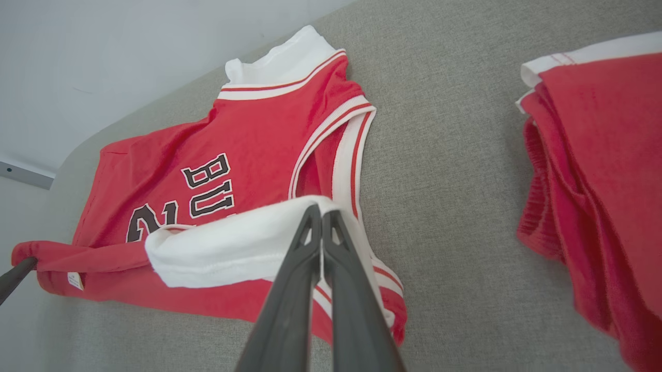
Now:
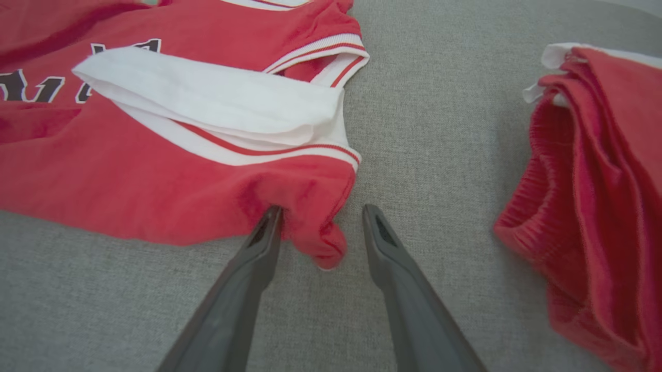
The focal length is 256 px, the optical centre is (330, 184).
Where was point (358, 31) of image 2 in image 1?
[359, 91]
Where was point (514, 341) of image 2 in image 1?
[554, 319]
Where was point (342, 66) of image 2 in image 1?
[357, 126]
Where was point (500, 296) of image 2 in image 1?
[535, 286]
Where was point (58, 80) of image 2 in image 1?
[173, 204]
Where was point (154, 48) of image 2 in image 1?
[224, 162]
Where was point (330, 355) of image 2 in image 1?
[413, 353]
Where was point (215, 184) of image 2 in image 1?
hidden
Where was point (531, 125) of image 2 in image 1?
[525, 141]
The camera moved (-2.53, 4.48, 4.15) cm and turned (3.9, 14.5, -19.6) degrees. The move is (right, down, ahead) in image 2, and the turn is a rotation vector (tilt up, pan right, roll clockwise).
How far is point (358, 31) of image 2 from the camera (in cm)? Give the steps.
Same point in image 1: (359, 91)
Lens distortion: small
Without the rotation = (359, 91) rotated by (-3.9, -14.5, 19.6) degrees = (321, 115)
Shift in y = 115 - 31 = 84 px
Pixels from centre = 115 - 184 = -69 px
Depth = (focal length * move down - pixels from centre * move ahead) / shift = (256 * 4.48 - (-69) * 4.15) / 84 = (1146.88 - (-286.35)) / 84 = 1433.23 / 84 = 17.1 cm
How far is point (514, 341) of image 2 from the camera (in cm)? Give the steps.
Same point in image 1: (554, 319)
Lens distortion: too large to triangulate
Estimated depth: about 10.3 cm
